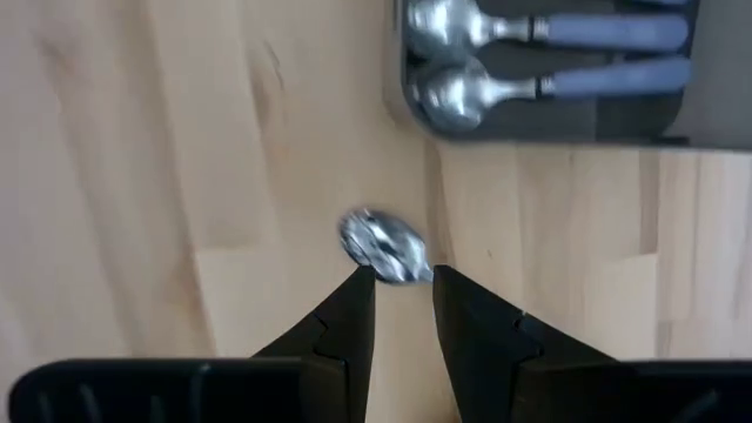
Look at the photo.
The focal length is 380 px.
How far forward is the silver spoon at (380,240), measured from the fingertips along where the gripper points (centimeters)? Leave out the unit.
9.5
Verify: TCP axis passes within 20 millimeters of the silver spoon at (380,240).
no
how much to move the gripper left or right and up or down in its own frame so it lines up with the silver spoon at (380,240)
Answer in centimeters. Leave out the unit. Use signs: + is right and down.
[-0.7, 3.2]
